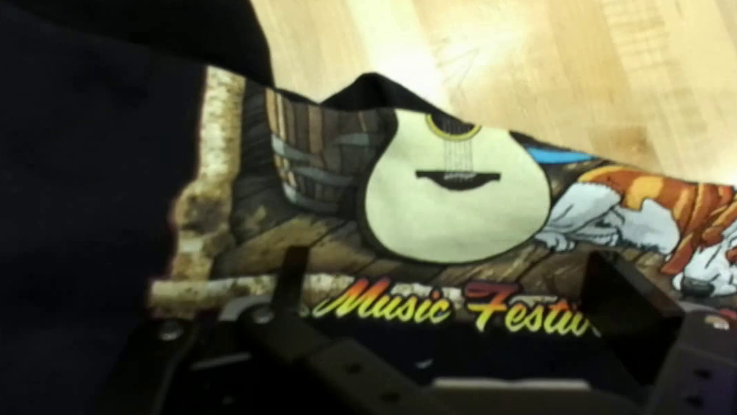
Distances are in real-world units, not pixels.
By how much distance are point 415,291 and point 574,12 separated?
0.482 ft

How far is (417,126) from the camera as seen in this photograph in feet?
0.526

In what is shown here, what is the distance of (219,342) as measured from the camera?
109 millimetres

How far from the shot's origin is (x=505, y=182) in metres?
0.158

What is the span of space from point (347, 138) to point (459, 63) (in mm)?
82

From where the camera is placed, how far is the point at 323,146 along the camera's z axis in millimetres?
159

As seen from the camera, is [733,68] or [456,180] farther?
[733,68]

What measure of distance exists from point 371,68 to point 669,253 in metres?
0.129

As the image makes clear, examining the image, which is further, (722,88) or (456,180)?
(722,88)

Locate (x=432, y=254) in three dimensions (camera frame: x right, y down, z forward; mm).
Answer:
(21, 15, 162)

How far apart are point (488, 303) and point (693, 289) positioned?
6.3cm

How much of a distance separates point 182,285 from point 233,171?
0.039m

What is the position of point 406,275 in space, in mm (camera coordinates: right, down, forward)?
(12, 22, 162)

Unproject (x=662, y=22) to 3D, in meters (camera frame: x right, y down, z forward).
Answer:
(0.129, -0.081, 0.224)

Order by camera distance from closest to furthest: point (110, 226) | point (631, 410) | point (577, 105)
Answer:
point (631, 410) → point (110, 226) → point (577, 105)

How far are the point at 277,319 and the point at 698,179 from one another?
199 millimetres

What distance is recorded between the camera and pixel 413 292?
161 millimetres

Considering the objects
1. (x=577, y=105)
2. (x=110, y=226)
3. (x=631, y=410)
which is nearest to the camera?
(x=631, y=410)

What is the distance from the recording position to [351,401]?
8.1 cm

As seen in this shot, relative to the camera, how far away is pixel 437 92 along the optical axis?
214 millimetres

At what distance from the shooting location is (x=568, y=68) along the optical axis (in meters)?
0.220

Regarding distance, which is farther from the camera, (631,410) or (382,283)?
(382,283)

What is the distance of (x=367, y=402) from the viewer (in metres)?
0.081
